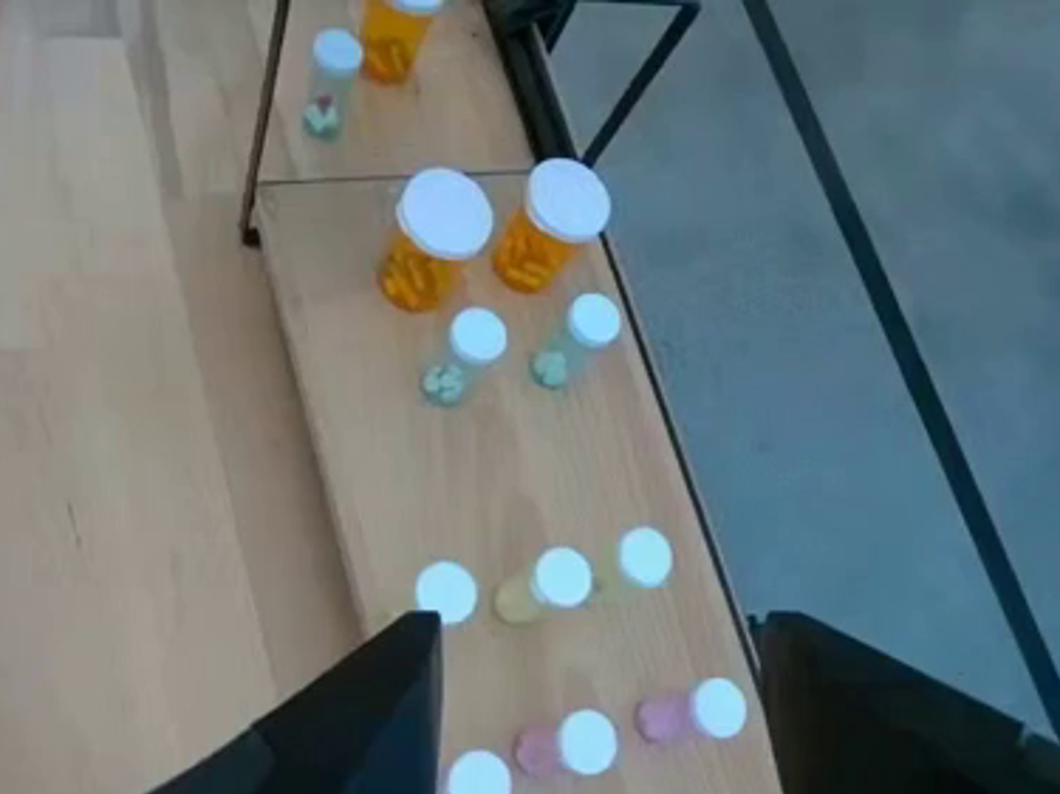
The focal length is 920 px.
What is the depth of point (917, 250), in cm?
210.2
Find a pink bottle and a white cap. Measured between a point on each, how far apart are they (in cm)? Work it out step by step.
Pink bottle: at (705, 710), depth ≈ 40.4 cm
White cap: at (445, 213), depth ≈ 43.1 cm
Gap in the image plane ≈ 25.7 cm
Depth gap = 43.1 - 40.4 = 2.7 cm
Total distance = sqrt(gap in the image plane^2 + depth gap^2) = sqrt(25.7^2 + 2.7^2) = 25.8 cm
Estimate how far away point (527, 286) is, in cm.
50.5
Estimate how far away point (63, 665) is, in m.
0.417
